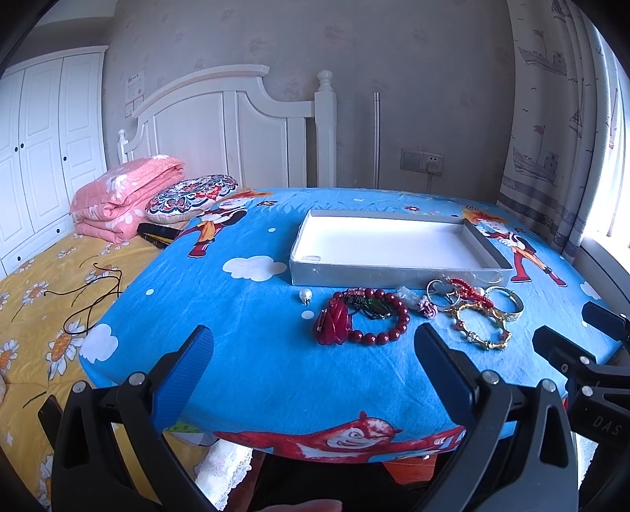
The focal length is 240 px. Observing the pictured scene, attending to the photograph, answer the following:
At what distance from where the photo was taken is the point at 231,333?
0.219 metres

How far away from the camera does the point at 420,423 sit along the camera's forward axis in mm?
135

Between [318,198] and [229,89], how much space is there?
800 millimetres

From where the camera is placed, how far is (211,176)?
0.886 m

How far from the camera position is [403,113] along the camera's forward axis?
771mm

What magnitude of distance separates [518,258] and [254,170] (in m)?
1.029

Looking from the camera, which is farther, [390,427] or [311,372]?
[311,372]

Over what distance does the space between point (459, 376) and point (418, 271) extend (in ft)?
0.661

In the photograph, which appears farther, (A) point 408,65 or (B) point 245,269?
(A) point 408,65

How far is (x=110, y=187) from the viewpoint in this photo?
2.434ft

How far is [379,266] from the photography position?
257mm

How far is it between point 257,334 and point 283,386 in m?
0.063

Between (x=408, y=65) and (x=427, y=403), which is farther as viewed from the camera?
(x=408, y=65)

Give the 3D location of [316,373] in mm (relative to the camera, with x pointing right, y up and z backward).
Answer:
(2, -93, -182)

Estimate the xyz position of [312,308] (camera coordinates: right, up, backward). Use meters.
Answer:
(-0.002, -0.051, -0.250)

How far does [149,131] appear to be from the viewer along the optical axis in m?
1.086

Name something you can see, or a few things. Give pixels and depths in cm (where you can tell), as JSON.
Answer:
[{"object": "pearl", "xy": [306, 294], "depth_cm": 25.6}, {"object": "red bead bracelet", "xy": [384, 335]}, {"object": "gold bamboo bangle", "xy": [482, 343]}, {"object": "shallow grey box", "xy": [394, 272], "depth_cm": 25.8}, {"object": "red rose brooch", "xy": [333, 325], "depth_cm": 19.7}, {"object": "bed", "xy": [59, 284]}]

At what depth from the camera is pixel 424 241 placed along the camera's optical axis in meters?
0.365
